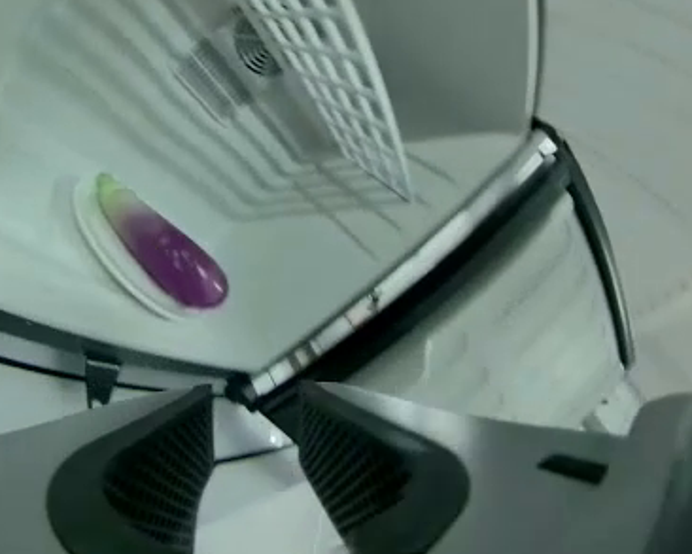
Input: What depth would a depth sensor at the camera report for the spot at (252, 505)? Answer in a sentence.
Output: The spot at (252, 505) is at a depth of 23.6 centimeters.
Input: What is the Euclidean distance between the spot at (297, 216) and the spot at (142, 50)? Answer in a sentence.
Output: The spot at (297, 216) and the spot at (142, 50) are 26.5 centimeters apart.
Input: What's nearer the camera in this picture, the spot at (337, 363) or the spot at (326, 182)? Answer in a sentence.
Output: In this photo, of the spot at (337, 363) and the spot at (326, 182), the one closer to the camera is the spot at (337, 363).
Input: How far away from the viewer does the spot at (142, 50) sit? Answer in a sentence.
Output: Judging by eye, the spot at (142, 50) is 17.3 centimeters from the camera.
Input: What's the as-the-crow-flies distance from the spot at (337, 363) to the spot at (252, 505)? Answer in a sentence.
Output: The segment joining the spot at (337, 363) and the spot at (252, 505) has a length of 16.7 centimeters.
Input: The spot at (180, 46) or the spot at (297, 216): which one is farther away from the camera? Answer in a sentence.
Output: Between the spot at (180, 46) and the spot at (297, 216), the more distant from the lens is the spot at (297, 216).
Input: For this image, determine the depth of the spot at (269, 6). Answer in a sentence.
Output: The distance from the camera to the spot at (269, 6) is 17.5 centimeters.
